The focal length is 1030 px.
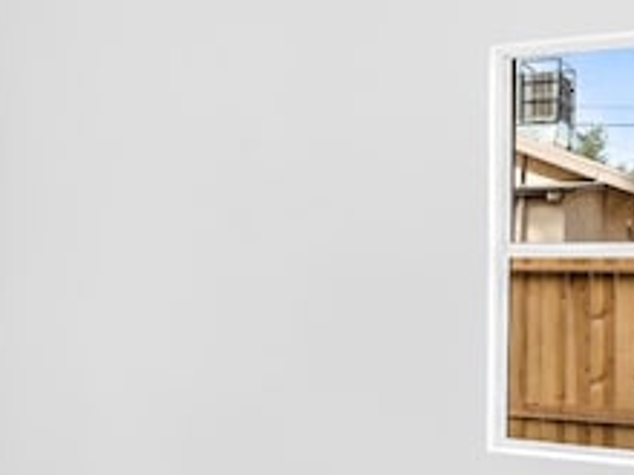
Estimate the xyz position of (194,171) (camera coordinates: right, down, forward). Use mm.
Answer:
(-454, -243, 3757)

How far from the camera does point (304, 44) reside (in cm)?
357

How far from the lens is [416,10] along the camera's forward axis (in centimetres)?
340

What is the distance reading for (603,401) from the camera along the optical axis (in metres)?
3.28

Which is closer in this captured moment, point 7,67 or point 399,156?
point 399,156

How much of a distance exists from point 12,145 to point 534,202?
2.10 m

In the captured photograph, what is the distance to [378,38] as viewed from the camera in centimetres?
345

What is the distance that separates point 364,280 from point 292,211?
361 mm

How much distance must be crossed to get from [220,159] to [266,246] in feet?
1.21

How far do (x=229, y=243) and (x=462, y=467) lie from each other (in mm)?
1126

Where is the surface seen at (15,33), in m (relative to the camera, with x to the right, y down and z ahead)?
(-1.23, -0.83, 4.13)

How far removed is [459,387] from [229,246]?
3.18 ft

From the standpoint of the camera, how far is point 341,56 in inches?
138

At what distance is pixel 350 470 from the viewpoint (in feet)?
11.3

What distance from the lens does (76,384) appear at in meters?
3.97

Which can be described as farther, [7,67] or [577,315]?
[7,67]

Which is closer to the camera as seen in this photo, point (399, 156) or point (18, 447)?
point (399, 156)

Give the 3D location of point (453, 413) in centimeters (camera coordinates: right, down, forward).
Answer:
(43, 56, 330)

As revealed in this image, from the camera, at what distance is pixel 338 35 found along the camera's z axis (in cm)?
351

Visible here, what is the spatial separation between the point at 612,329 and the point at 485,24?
104 cm

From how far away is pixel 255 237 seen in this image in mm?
3637
